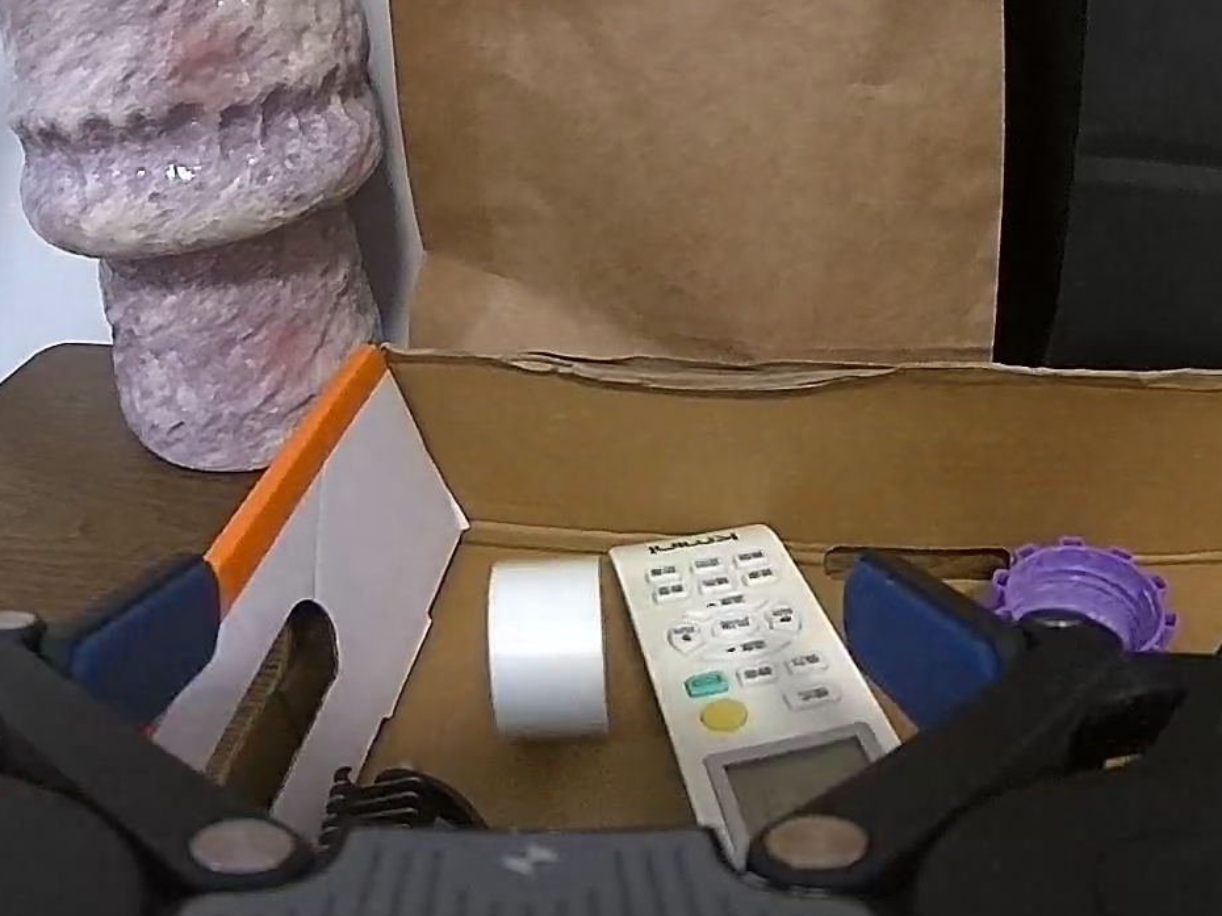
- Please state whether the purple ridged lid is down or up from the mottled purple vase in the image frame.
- Down
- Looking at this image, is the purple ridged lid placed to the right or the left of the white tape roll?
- Right
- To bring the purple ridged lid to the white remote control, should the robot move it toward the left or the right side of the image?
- Left
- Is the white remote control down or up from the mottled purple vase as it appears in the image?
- Down
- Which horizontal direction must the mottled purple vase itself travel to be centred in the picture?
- Right
